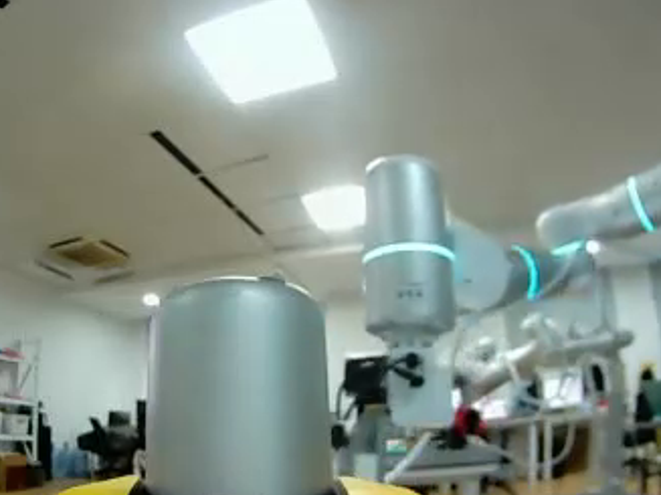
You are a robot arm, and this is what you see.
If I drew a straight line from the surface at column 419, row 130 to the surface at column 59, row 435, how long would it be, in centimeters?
506.8 centimeters

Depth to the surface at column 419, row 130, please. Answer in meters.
2.748 meters

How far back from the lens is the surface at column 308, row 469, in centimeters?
8.5 centimeters

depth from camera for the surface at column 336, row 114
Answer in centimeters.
256.8 centimeters

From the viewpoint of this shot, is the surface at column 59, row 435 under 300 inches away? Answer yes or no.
yes

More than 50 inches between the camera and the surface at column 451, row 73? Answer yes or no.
yes

